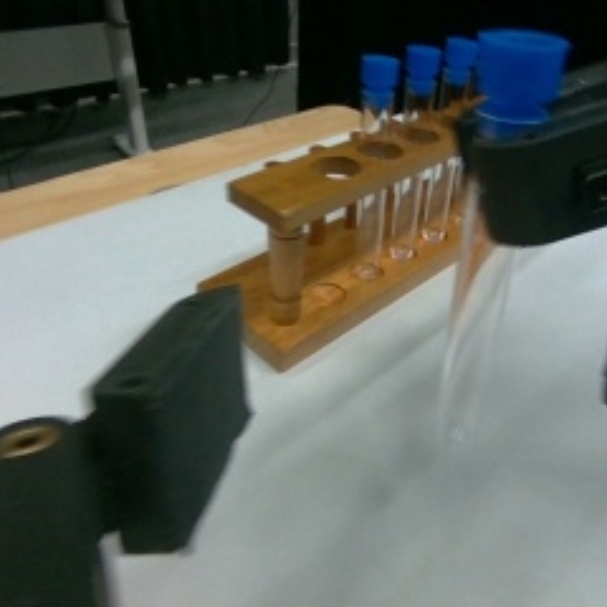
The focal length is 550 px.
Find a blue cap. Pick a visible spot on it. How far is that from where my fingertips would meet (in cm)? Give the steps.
Where the fingertips would meet: pixel (423, 341), depth ≈ 11.4 cm
Blue cap: pixel (519, 54), depth ≈ 10.2 cm
Ahead = object depth - fingertip depth = 10.2 - 11.4 = -1.2 cm
Right of the fingertips ≈ 1.7 cm
Down from the fingertips ≈ -5.4 cm
Distance = √(ahead² + right² + down²) = √((-1.2)² + 1.7² + (-5.4)²) = 5.8 cm
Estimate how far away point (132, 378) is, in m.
0.068
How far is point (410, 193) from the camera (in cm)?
29.7
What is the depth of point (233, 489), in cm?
21.1
